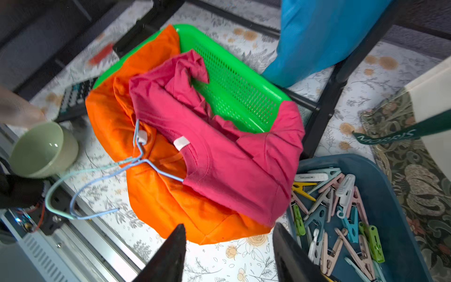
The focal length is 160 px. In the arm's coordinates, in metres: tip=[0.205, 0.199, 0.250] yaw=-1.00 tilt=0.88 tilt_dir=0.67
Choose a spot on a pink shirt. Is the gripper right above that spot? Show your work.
Pink shirt: at (219, 151)
Spot straight below the gripper: (238, 224)
Error right in the image ≈ -0.031 m
Error up in the image ≈ 0.100 m
Image right, in the arm's axes = (cos(yaw), sin(yaw)) = (cos(-1.00), sin(-1.00)) = (0.540, -0.841)
Image up, in the arm's axes = (-sin(yaw), cos(yaw)) = (0.841, 0.540)
Move = error right · image right + error up · image up = -0.031 · (0.540, -0.841) + 0.100 · (0.841, 0.540) = (0.067, 0.080) m
Target = tip + move = (0.205, 0.199) + (0.067, 0.080) = (0.272, 0.279) m
Distance to move = √(0.067² + 0.080²) = 0.104 m
Lined up (within 0.02 m)? 0.104 ≥ 0.02, so no
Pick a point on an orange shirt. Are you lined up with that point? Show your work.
Orange shirt: at (158, 200)
Spot straight below the gripper: (238, 224)
Error right in the image ≈ -0.112 m
Error up in the image ≈ 0.026 m
Image right, in the arm's axes = (cos(yaw), sin(yaw)) = (cos(-1.00), sin(-1.00)) = (0.540, -0.841)
Image up, in the arm's axes = (-sin(yaw), cos(yaw)) = (0.841, 0.540)
Move = error right · image right + error up · image up = -0.112 · (0.540, -0.841) + 0.026 · (0.841, 0.540) = (-0.039, 0.108) m
Target = tip + move = (0.205, 0.199) + (-0.039, 0.108) = (0.166, 0.307) m
Distance to move = √((-0.039)² + 0.108²) = 0.115 m
Lined up (within 0.02 m)? 0.115 ≥ 0.02, so no
